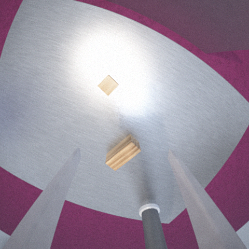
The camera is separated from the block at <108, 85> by 327 mm.
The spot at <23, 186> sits 1370 mm from the camera.
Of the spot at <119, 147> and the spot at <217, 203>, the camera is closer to the spot at <119, 147>.
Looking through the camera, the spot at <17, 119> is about 384 mm away.
